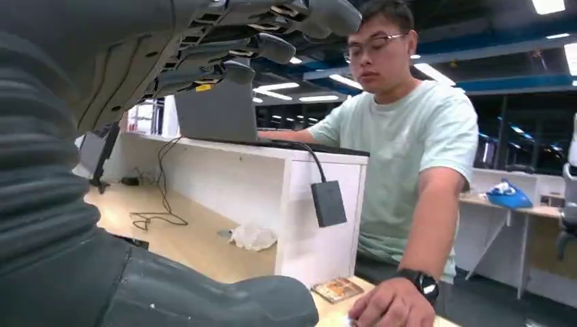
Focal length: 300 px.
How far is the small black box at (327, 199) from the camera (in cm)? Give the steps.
True size ≈ 6.4 cm
Endpoints: (324, 183), (333, 225)
Apparent size = sqrt((333 - 324)^2 + (225 - 183)^2) = 43 px
Depth = focal length * true size / apparent size = 300 * 6.4 / 43 = 44.7 cm
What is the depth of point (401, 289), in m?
0.426
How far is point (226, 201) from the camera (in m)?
0.988
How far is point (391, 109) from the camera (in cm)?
77.8
